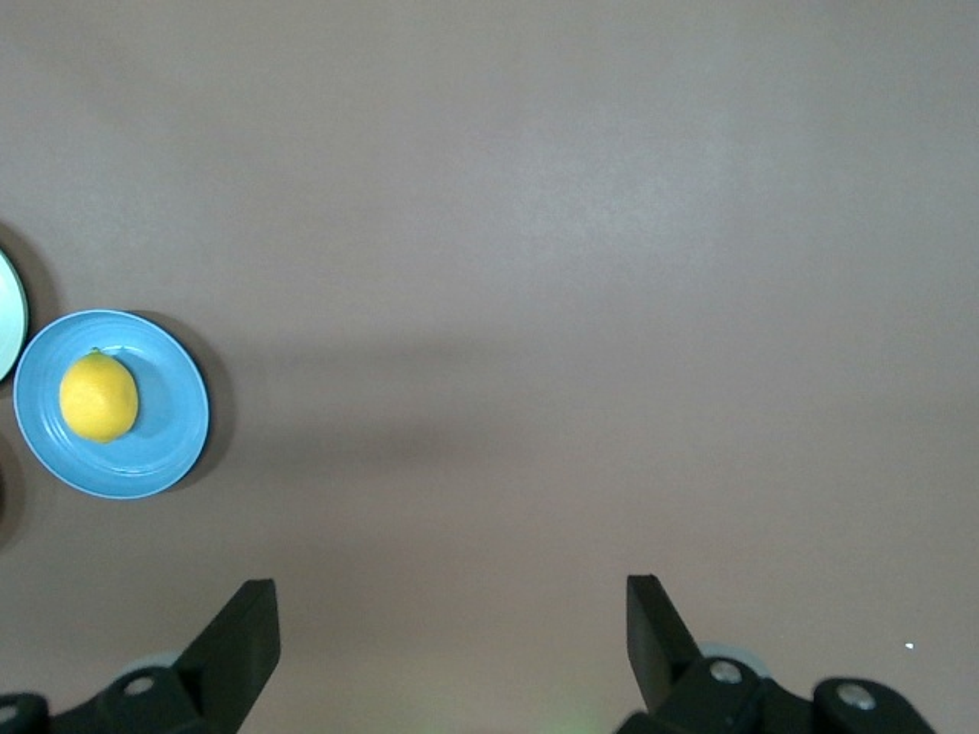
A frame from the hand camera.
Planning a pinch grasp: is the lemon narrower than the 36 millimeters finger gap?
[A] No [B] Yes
[A] No

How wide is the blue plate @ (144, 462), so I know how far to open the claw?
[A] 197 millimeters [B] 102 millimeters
[A] 197 millimeters

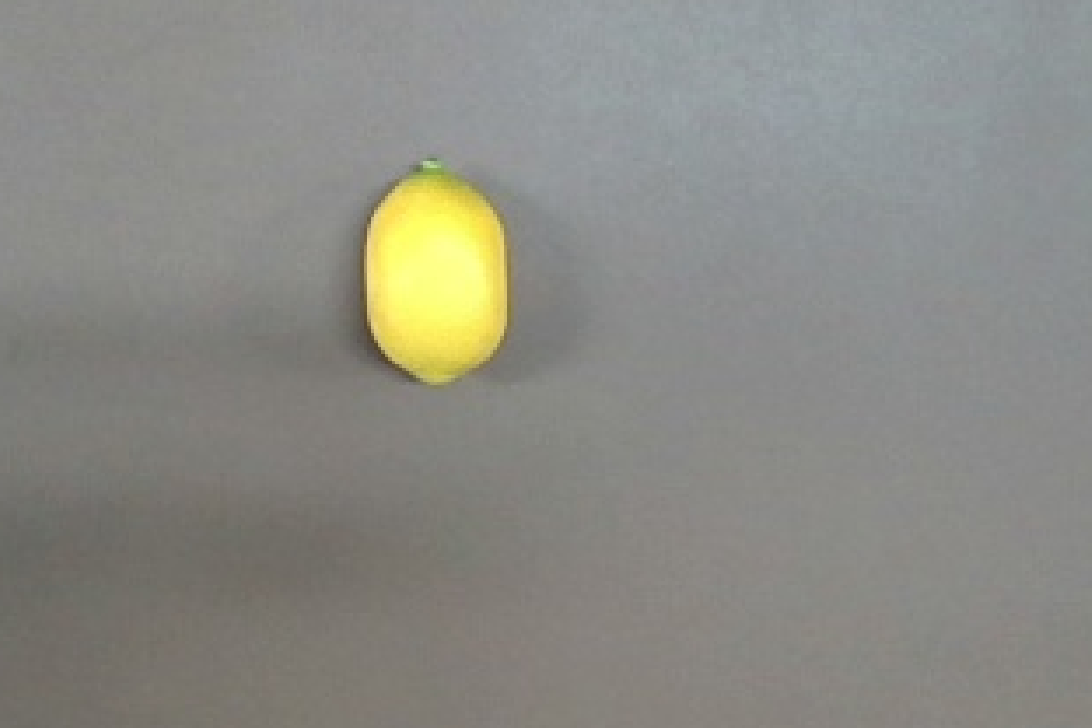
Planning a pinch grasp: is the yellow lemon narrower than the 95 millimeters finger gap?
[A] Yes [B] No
[A] Yes

